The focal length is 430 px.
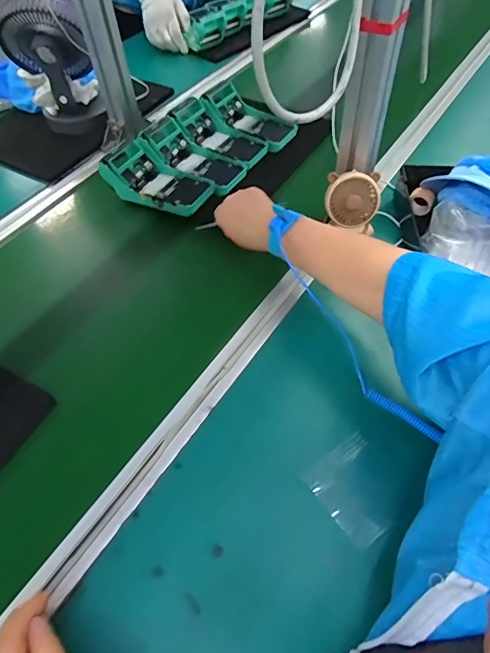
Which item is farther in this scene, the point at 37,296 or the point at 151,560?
the point at 37,296

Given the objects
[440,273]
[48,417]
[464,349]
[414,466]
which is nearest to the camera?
[464,349]

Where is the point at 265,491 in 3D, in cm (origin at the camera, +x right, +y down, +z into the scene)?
(2.0, 16.2, 42.6)

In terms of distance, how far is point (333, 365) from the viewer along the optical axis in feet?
1.619

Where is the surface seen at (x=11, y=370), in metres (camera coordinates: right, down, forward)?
(-0.341, 0.065, 0.636)

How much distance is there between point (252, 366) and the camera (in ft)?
1.657

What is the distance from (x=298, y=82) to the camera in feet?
4.176

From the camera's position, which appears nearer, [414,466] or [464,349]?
[464,349]

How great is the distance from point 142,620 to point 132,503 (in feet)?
0.324

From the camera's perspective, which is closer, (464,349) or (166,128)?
(464,349)

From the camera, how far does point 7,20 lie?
672mm

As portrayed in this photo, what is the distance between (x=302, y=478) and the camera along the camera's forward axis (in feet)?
1.423

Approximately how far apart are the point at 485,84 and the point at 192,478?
1.174m

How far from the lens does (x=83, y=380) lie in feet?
2.306

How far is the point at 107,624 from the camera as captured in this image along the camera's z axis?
0.363 m

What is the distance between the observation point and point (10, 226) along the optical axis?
0.697m

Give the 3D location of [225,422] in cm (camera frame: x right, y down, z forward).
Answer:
(-2.1, 10.4, 47.1)

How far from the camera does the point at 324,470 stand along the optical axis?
43.6cm

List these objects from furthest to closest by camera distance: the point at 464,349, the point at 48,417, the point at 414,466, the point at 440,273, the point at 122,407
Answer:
the point at 122,407, the point at 48,417, the point at 414,466, the point at 440,273, the point at 464,349

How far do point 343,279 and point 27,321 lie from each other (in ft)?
1.614

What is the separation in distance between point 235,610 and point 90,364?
45.9 cm

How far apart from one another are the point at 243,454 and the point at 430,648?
24.1 cm
